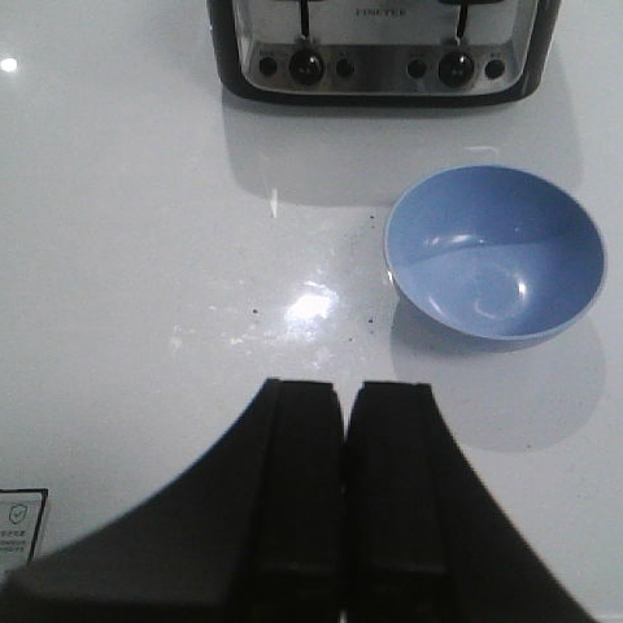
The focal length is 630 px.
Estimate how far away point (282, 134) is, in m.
0.522
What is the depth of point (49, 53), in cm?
57.9
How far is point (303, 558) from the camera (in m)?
0.073
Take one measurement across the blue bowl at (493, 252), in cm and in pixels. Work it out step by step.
True size: about 13.4 cm
Edge pixels: (390, 218), (600, 288)
Size in pixels = sqrt((600 - 390)^2 + (288 - 218)^2) = 221 px
